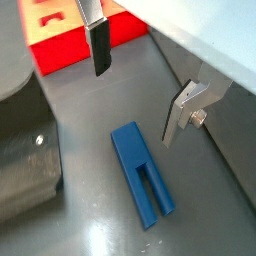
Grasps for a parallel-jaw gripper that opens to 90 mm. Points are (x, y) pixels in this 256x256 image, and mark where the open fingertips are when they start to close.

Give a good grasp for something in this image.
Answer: [[117, 184], [159, 159]]

